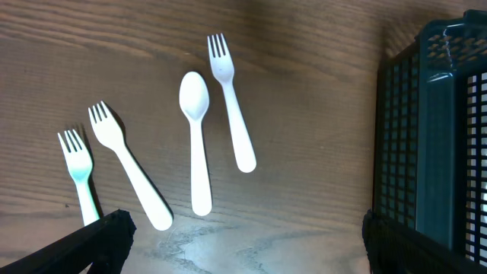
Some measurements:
1. If the slim fork at pixel 77,155 gets towed away from the middle of the image, which side goes last, right or left?
[a] left
[b] right
b
2. Suppose the slim fork at pixel 77,155 slid a tiny bit left within the picture. Would its on-screen distance from the white fork at pixel 221,59 grow?
[a] yes
[b] no
a
